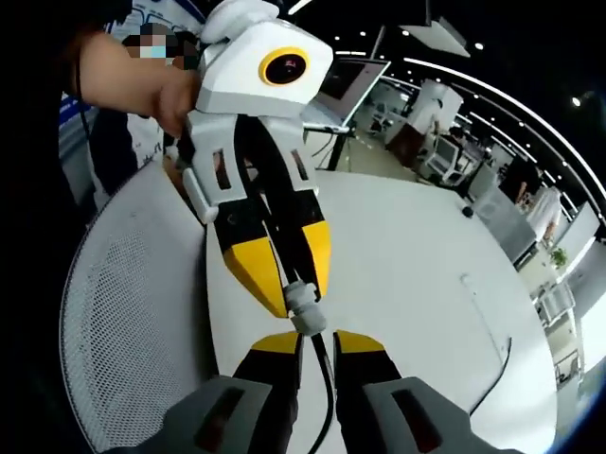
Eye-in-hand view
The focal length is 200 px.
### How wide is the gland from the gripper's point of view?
About 1.7 centimetres.

